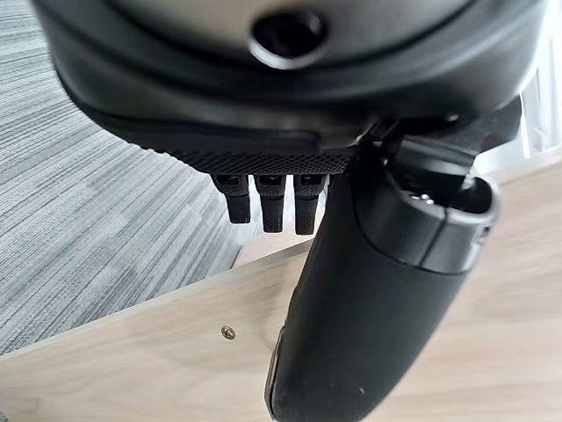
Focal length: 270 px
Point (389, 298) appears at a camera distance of 64 millimeters.
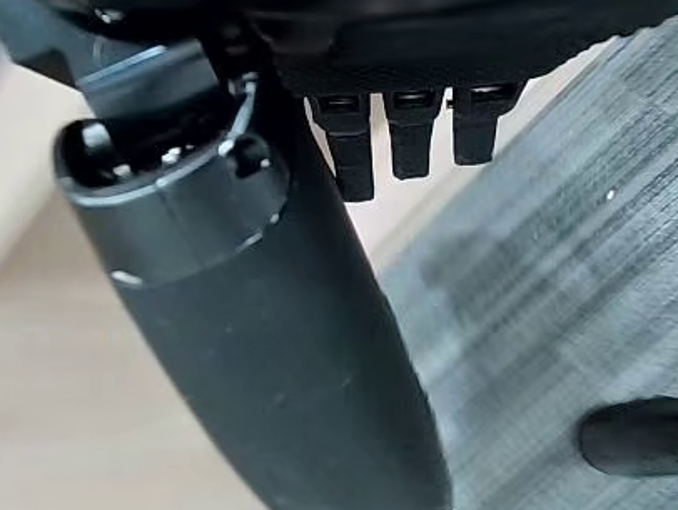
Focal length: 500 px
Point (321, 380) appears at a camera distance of 84 millimeters.
